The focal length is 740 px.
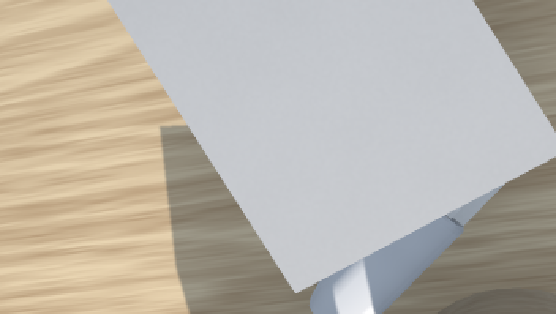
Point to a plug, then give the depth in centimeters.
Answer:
(386, 273), 15.2 centimeters

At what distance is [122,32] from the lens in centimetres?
16.1

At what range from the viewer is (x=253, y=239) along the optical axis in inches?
6.61

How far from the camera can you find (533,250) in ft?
0.516

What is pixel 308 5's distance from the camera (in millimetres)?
105

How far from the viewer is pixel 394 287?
0.153m

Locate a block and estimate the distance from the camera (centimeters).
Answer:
(299,8), 10.6 centimeters
